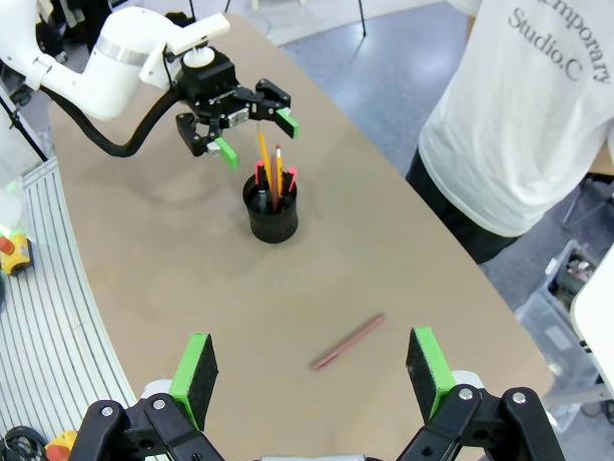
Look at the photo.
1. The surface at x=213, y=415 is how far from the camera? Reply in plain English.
The depth is 19.1 in.
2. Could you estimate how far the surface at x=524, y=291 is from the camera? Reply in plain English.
That's 59.8 in.
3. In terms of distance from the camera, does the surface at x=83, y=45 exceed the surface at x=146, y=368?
Yes.
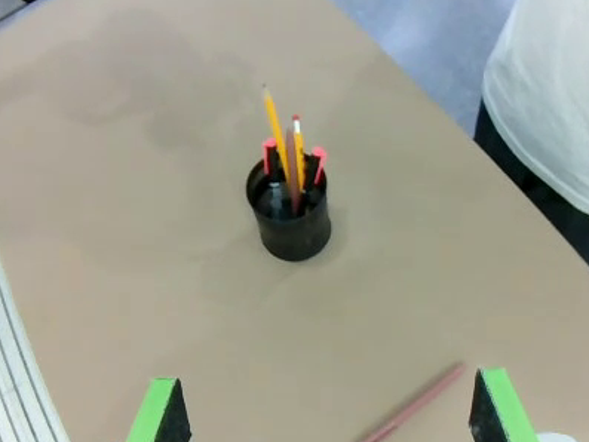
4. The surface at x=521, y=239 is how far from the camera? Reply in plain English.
The depth is 23.0 in.
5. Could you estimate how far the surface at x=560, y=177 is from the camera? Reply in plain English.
That's 28.2 in.
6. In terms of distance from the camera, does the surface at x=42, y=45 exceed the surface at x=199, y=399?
Yes.
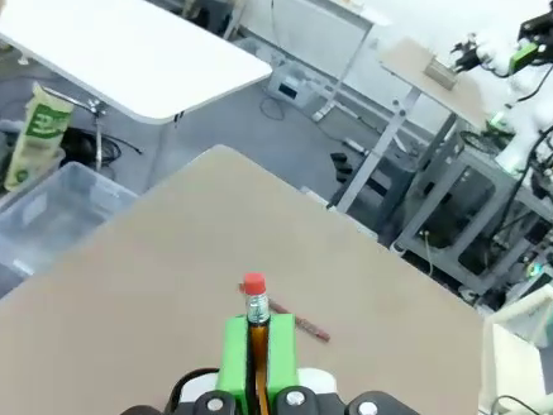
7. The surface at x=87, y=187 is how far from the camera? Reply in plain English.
The depth is 69.6 in.
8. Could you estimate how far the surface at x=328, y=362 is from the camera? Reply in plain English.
That's 22.1 in.
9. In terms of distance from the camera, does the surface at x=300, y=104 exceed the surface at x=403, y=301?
Yes.
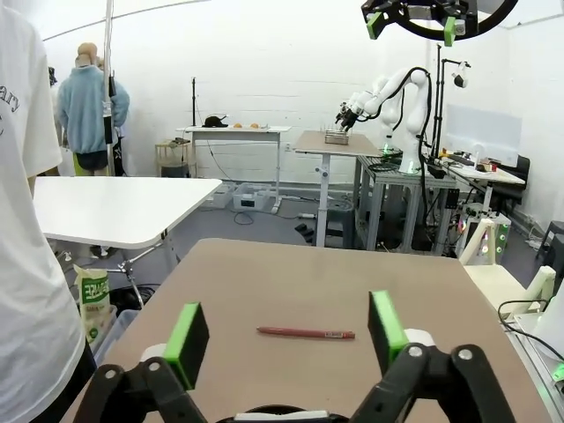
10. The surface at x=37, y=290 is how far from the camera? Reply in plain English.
The depth is 13.4 in.
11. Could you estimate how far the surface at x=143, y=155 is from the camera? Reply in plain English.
That's 163.3 in.
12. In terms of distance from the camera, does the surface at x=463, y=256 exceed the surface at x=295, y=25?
No.
